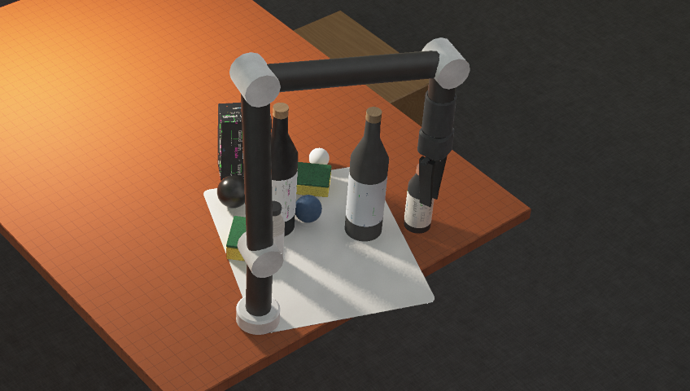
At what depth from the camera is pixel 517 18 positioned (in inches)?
213.24

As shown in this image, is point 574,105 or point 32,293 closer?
point 32,293

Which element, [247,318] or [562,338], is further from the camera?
[562,338]

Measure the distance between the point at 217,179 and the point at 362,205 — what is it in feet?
1.163

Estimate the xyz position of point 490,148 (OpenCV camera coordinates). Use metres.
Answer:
(0.459, -0.148, 4.849)

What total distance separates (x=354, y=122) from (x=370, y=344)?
967 mm

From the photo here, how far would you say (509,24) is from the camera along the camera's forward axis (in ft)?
17.672

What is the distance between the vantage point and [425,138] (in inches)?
109.43

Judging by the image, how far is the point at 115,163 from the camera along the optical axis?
3.232 metres

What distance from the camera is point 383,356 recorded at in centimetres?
414.1

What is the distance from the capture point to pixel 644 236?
15.014 ft

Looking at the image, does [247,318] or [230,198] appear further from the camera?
[230,198]

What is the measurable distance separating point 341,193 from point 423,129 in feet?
1.525

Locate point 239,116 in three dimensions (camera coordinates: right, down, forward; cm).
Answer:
(-21.4, -16.0, 312.1)

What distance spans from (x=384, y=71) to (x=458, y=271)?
1868mm

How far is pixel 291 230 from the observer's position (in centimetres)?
309.8

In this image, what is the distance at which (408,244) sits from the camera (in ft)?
10.157

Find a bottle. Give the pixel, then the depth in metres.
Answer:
[367, 182], 2.993 metres
